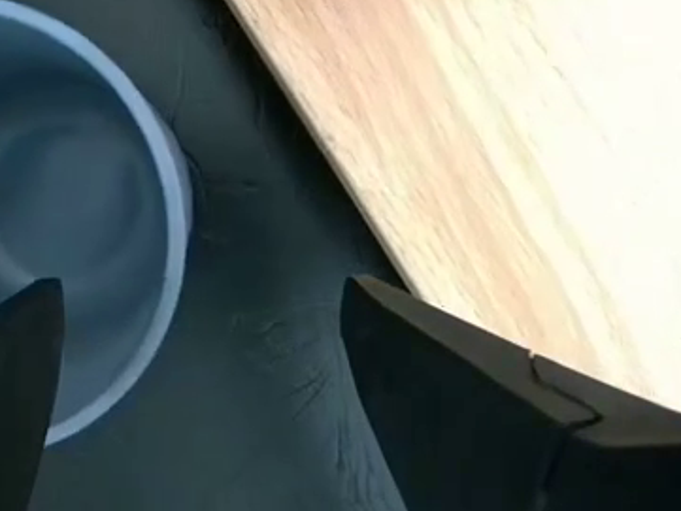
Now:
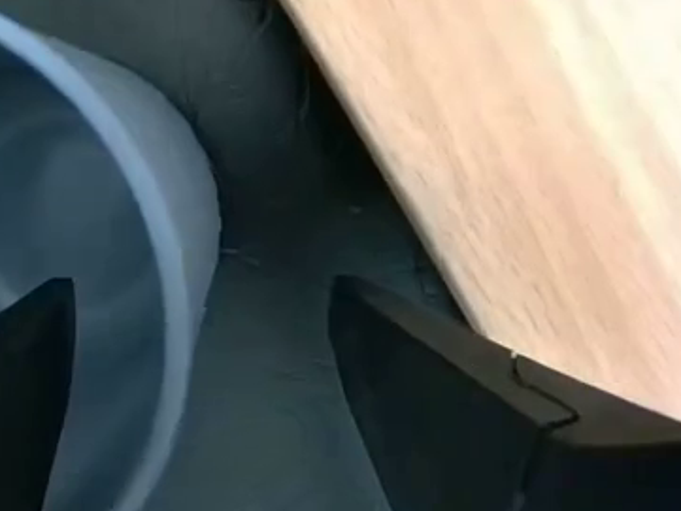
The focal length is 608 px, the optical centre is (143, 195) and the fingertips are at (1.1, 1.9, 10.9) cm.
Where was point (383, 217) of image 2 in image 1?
[327, 203]
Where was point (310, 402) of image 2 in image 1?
[270, 358]
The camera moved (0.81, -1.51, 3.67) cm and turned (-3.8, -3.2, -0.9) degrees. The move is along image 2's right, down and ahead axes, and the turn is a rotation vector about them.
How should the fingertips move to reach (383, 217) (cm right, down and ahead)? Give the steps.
In image 1: (327, 203)
Lens distortion: small
Without the rotation = (327, 203) rotated by (3.8, 3.2, 0.9) degrees = (365, 166)
Disparity in y = 166 - 217 = -51 px
Pixels from centre = 166 - 195 = -29 px
Depth = (focal length * move down - pixels from centre * move ahead) / disparity = (608 * (-1.51) - (-29) * 3.67) / (-51) = (-918.08 - (-106.43)) / (-51) = -811.65 / (-51) = 15.9 cm
Right of the camera = (x - centre x) * depth / focal length = (383 - 143) * 15.9 / 608 = 6.3 cm
Down from the camera = (y - centre y) * depth / focal length = (217 - 195) * 15.9 / 608 = 0.6 cm
Offset = (right, down, depth) - fingertips = (6.3, 0.6, 15.9) - (1.1, 1.9, 10.9) = (5.2, -1.3, 5.0) cm
Between the fingers? no
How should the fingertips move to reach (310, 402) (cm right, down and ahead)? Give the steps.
In image 1: (270, 358)
Lens distortion: small
Without the rotation = (270, 358) rotated by (3.8, 3.2, 0.9) degrees = (301, 320)
Disparity in y = 320 - 402 = -82 px
Pixels from centre = 320 - 195 = 125 px
Depth = (focal length * move down - pixels from centre * move ahead) / disparity = (608 * (-1.51) - 125 * 3.67) / (-82) = (-918.08 - 458.75) / (-82) = -1376.83 / (-82) = 16.8 cm
Right of the camera = (x - centre x) * depth / focal length = (310 - 143) * 16.8 / 608 = 4.6 cm
Down from the camera = (y - centre y) * depth / focal length = (402 - 195) * 16.8 / 608 = 5.7 cm
Offset = (right, down, depth) - fingertips = (4.6, 5.7, 16.8) - (1.1, 1.9, 10.9) = (3.5, 3.8, 5.9) cm
Between the fingers? no
